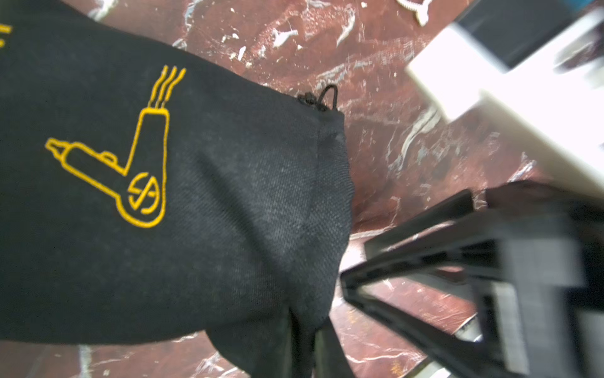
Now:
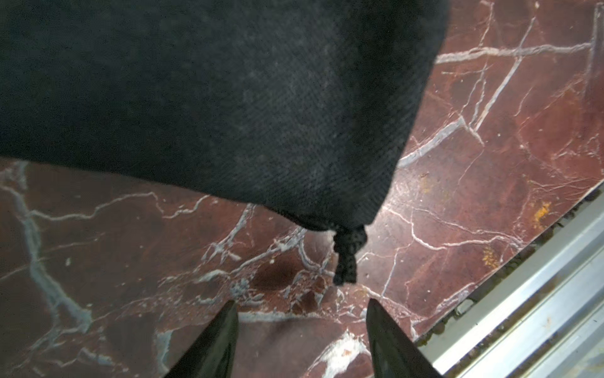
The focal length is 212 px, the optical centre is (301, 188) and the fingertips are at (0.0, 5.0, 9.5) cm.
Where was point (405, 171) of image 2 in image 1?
[338, 309]
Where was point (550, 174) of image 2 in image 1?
[440, 308]
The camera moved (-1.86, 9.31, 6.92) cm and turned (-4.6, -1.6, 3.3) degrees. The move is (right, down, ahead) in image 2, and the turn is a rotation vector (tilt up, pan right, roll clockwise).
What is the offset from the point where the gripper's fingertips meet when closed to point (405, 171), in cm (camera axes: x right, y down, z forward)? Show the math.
Match in image 1: (338, 309)
Lens distortion: small, but non-square pixels can throw off triangulation
Depth ≈ 12.7 cm
Right of the camera = (x − centre x) × depth ÷ focal length = (405 − 301) × 12.7 ÷ 212 = 6.2 cm
Down from the camera = (y − centre y) × depth ÷ focal length = (171 − 188) × 12.7 ÷ 212 = -1.0 cm
From the fingertips = (right, down, depth) − fingertips = (6.2, -1.0, 12.7) − (0.0, 5.0, 9.5) = (6.2, -6.0, 3.2) cm
Is that point where the fingertips would close? no
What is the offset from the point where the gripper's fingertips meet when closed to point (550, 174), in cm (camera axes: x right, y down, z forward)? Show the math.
Match in image 1: (440, 308)
Lens distortion: small, but non-square pixels can throw off triangulation
Depth ≈ 13.8 cm
Right of the camera = (x − centre x) × depth ÷ focal length = (550 − 301) × 13.8 ÷ 212 = 16.2 cm
Down from the camera = (y − centre y) × depth ÷ focal length = (174 − 188) × 13.8 ÷ 212 = -0.9 cm
From the fingertips = (right, down, depth) − fingertips = (16.2, -0.9, 13.8) − (0.0, 5.0, 9.5) = (16.2, -5.9, 4.3) cm
Is that point where the fingertips would close? no
